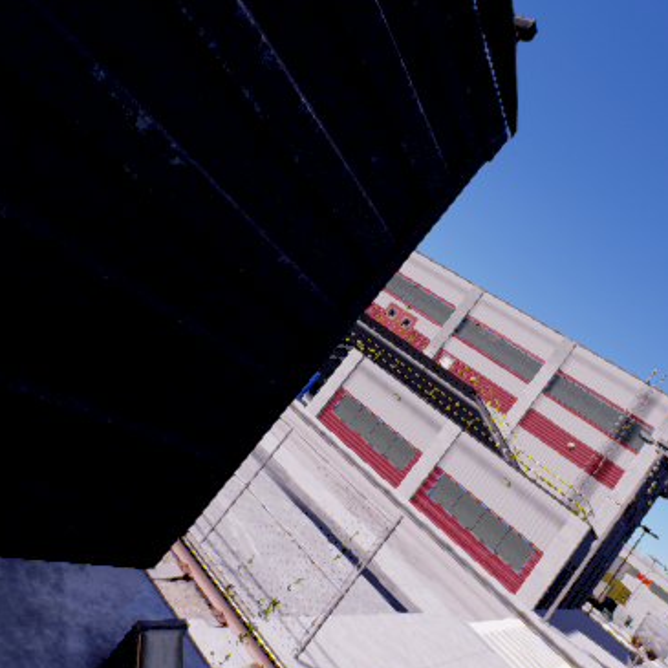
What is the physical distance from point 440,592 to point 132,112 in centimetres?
1893

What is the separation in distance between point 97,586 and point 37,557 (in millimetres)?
330

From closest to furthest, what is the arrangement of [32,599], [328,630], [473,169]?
[32,599]
[473,169]
[328,630]

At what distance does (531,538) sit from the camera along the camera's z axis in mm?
29191

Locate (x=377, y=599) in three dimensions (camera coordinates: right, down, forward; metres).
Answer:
(1.08, 6.10, 13.79)

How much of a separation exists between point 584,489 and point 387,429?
13238mm

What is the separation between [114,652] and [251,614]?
5.81 metres

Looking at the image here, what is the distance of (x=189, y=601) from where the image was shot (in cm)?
693

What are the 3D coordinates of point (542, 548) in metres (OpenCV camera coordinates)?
(10.42, 10.55, 28.83)

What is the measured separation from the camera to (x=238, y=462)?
3454mm

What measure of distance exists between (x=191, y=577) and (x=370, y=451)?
91.9ft

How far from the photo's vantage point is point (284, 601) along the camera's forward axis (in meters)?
9.98

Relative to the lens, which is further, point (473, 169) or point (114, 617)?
point (473, 169)

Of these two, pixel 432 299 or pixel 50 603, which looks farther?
pixel 432 299

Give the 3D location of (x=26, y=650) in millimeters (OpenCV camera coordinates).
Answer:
(-1128, 1171, 2319)

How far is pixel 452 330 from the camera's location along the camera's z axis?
44.0 meters

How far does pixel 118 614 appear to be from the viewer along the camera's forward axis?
289 centimetres

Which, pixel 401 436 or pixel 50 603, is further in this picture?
pixel 401 436

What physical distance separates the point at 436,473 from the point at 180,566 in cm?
2684

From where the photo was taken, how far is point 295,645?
7670 mm

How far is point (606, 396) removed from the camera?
3766 cm

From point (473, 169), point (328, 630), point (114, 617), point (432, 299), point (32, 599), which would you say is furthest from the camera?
point (432, 299)

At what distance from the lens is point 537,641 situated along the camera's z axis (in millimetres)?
23031
